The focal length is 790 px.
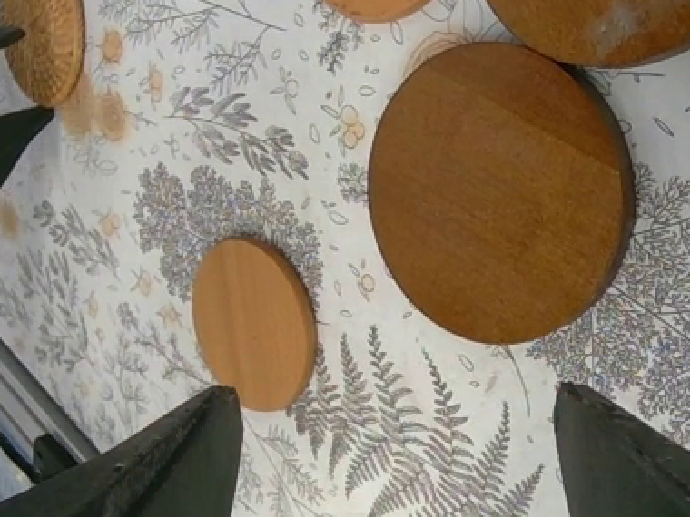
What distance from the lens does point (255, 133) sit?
38.3 cm

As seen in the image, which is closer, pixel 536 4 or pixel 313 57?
pixel 536 4

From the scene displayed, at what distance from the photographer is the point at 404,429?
346 mm

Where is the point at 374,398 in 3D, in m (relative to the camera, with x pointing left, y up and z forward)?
(-0.014, -0.064, 0.355)

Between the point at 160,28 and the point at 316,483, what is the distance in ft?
0.814

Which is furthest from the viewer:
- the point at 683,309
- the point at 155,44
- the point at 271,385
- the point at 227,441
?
the point at 155,44

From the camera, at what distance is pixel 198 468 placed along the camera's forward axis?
0.385ft

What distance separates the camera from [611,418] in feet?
0.374

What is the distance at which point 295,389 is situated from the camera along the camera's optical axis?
0.383 metres

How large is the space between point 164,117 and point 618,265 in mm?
266

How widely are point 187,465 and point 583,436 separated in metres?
0.062

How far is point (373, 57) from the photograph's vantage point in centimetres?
32.5

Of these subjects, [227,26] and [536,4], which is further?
[227,26]

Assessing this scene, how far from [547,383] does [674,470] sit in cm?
20.2

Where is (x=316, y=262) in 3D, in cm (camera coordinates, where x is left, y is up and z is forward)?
(1.2, -0.2, 36.7)

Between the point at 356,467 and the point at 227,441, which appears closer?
the point at 227,441

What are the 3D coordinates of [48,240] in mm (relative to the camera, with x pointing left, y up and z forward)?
(201, 11, 550)

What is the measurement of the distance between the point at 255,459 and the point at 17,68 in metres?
0.303

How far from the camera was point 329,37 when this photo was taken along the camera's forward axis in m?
0.340

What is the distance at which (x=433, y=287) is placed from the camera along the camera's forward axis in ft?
1.007

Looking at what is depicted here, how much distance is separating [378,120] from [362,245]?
0.054 metres

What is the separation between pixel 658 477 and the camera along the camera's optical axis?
89mm

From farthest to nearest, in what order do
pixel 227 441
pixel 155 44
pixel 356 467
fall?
pixel 155 44 > pixel 356 467 > pixel 227 441
